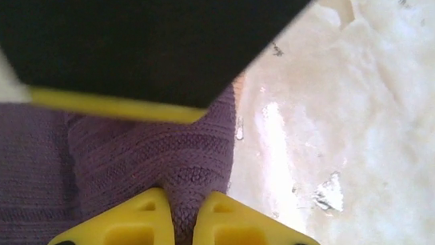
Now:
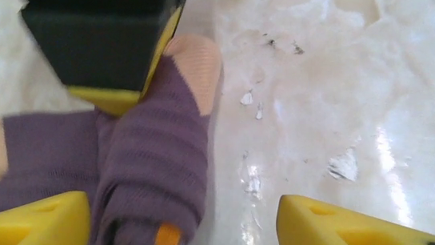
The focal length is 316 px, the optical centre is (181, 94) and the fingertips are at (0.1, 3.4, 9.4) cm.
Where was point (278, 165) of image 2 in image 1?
[265, 197]
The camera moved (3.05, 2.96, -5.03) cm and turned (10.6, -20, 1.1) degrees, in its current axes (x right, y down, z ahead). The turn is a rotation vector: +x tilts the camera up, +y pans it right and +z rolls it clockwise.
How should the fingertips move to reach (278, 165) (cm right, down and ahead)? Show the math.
In image 1: (265, 197)
Lens distortion: small
With the camera's turn undone = (265, 197) rotated by (-10.6, 20, -1.1) degrees = (421, 292)
Parallax in x = 421 − 278 = 143 px
Pixels from centre = 421 − 181 = 240 px
Depth = (focal length × move right − pixels from centre × move ahead) / parallax = (316 × 3.05 − 240 × (-5.03)) / 143 = (963.8 − (-1207.2)) / 143 = 2171 / 143 = 15.2 cm
Right of the camera = (x − centre x) × depth / focal length = (278 − 181) × 15.2 / 316 = 4.7 cm
Down from the camera = (y − centre y) × depth / focal length = (165 − 94) × 15.2 / 316 = 3.4 cm
From the fingertips = (right, down, depth) − fingertips = (4.7, 3.4, 15.2) − (0.1, 3.4, 9.4) = (4.6, 0.0, 5.8) cm
If I closed now, would that point be between the fingertips? no
